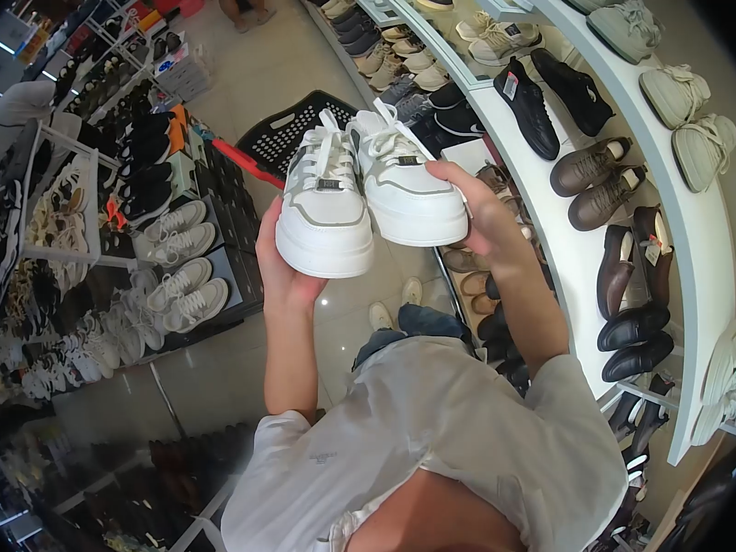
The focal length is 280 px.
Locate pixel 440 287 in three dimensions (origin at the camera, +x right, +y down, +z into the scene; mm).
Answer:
(372, 57, 1430)

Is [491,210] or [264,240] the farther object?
[264,240]

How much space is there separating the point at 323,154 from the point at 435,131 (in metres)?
0.966

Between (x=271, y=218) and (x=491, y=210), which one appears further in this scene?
(x=271, y=218)

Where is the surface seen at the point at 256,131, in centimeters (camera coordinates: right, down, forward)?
(-41.0, -54.6, 90.7)

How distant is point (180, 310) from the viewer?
0.753m

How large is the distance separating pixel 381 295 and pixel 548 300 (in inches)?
46.17

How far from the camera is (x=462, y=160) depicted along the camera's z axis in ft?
3.070

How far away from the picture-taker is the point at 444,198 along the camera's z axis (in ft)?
0.794

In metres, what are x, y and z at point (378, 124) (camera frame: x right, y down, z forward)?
(0.014, -0.179, 0.303)

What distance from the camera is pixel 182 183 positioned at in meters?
0.806

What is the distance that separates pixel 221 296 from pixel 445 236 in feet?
2.645

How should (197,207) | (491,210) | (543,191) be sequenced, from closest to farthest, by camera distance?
1. (491,210)
2. (543,191)
3. (197,207)

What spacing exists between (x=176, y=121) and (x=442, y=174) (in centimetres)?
115.9

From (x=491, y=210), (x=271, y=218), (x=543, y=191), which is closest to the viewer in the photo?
(x=491, y=210)

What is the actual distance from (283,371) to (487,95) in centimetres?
79.5

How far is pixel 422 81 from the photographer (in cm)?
99.7

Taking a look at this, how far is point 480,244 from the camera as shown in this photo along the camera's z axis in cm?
28.7

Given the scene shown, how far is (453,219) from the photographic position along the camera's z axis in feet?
0.815

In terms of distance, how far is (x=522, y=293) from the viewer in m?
0.294

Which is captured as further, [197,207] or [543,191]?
[197,207]

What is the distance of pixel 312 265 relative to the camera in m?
0.251

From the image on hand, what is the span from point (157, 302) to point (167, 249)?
7.31 inches
